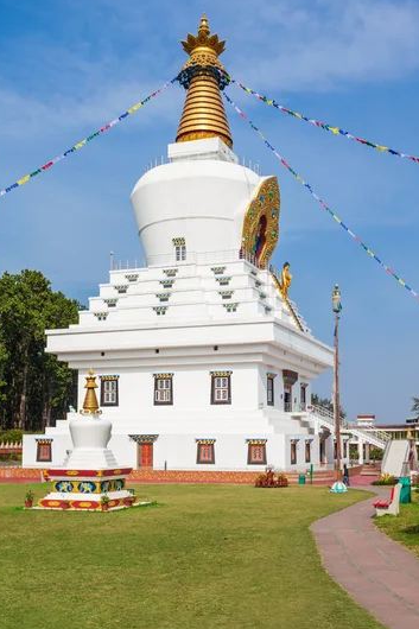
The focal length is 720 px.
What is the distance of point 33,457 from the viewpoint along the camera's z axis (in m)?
35.6

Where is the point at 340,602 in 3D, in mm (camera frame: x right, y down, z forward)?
(1484, 3272, 8230)

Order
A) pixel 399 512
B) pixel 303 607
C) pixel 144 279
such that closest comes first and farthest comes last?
pixel 303 607, pixel 399 512, pixel 144 279

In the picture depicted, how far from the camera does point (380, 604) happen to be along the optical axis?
26.7 ft

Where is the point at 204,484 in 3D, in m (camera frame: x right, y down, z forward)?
(-0.19, 6.66, 28.26)

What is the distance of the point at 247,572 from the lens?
1007 cm

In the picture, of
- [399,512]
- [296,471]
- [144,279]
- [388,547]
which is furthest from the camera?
[144,279]

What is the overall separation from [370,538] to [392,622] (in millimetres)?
6208

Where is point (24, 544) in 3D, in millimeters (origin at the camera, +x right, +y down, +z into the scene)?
(-3257, 4040, 12698)

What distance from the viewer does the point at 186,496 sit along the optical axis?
73.4ft

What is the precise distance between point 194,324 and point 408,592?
2501 centimetres

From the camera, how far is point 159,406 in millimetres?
34564

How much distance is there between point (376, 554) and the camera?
454 inches

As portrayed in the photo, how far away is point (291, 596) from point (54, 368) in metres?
50.6

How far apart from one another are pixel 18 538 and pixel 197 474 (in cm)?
1822

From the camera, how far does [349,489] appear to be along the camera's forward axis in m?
26.2

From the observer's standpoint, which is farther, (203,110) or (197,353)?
(203,110)

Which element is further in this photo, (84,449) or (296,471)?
(296,471)

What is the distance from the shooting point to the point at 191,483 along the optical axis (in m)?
29.2

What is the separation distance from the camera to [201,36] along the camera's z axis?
42.1m

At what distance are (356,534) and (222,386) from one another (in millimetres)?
19794

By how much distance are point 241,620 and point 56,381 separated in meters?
53.3

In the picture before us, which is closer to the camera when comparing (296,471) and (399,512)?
(399,512)
